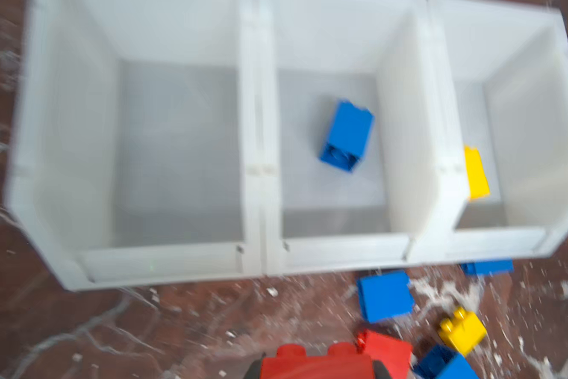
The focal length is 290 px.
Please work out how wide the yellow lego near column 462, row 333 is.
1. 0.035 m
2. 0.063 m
1
